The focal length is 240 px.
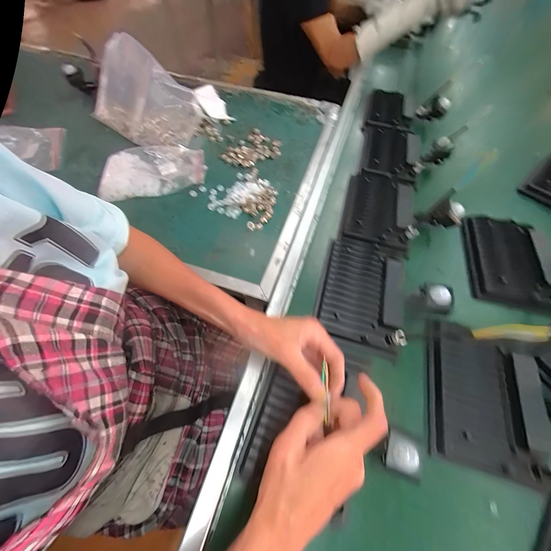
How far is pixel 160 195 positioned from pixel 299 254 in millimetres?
294

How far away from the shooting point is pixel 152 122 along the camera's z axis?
547mm

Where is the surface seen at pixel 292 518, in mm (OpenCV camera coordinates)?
(12, 174, 174)

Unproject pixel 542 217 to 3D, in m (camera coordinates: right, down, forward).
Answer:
(0.572, -0.125, 0.518)

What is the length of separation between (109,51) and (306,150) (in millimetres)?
476

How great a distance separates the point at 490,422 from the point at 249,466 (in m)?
0.290

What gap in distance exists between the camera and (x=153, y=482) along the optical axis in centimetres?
33.0

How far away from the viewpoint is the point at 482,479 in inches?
11.12

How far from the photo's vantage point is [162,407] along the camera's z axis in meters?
0.336

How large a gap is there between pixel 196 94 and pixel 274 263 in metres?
0.444

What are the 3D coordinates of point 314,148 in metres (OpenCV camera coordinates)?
(0.091, -0.294, 0.560)

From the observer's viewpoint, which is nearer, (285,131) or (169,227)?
(169,227)

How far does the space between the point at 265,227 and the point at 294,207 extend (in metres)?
0.079

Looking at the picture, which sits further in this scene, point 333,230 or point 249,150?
point 249,150

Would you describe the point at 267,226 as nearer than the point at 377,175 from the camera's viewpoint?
Yes

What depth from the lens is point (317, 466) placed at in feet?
0.587

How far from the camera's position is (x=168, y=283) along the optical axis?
0.304 meters

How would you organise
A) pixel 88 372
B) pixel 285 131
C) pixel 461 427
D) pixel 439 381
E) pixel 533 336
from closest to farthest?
1. pixel 88 372
2. pixel 533 336
3. pixel 461 427
4. pixel 439 381
5. pixel 285 131

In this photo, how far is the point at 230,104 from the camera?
63.9 cm

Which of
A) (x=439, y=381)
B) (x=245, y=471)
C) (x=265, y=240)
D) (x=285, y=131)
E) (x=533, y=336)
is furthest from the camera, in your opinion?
(x=285, y=131)

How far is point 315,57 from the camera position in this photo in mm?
936

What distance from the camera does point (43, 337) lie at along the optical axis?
0.172 meters

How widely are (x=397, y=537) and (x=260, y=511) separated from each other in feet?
0.653
